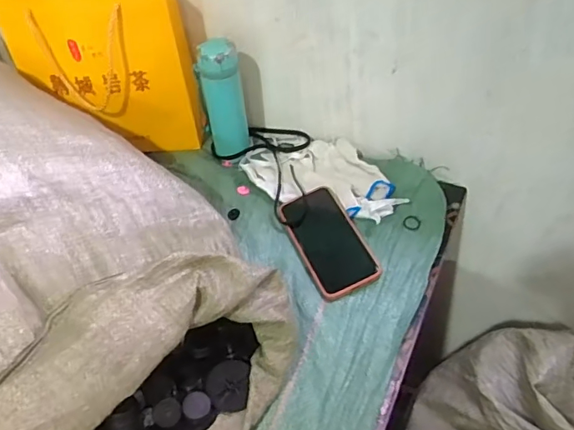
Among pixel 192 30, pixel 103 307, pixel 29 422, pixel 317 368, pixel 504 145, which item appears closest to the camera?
pixel 29 422

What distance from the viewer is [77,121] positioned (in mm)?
621

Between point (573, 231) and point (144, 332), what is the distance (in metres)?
0.56

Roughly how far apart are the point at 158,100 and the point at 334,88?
258mm

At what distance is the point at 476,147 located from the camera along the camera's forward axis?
27.58 inches

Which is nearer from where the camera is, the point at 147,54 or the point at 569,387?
the point at 569,387

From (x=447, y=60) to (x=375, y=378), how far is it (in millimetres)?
391

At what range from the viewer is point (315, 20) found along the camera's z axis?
2.199ft

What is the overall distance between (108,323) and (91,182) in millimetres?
189

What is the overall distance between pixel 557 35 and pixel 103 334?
55.1cm

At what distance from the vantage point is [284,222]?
0.68 m

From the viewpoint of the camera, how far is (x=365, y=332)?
1.881 ft

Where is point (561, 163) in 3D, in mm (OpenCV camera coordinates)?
(341, -64, 632)

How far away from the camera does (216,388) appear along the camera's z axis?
0.51 metres

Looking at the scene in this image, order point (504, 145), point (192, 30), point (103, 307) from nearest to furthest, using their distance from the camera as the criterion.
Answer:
point (103, 307) < point (504, 145) < point (192, 30)

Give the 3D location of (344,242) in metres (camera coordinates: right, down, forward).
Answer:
(0.074, 0.035, 0.649)

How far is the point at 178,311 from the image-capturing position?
1.517 ft

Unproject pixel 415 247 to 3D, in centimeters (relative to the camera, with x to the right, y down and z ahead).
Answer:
(16.2, 4.1, 63.7)

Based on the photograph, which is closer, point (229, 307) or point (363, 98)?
point (229, 307)

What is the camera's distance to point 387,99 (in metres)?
0.69

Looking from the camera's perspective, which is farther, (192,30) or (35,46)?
(192,30)

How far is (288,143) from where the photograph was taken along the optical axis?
31.34 inches

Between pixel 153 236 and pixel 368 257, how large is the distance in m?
0.26
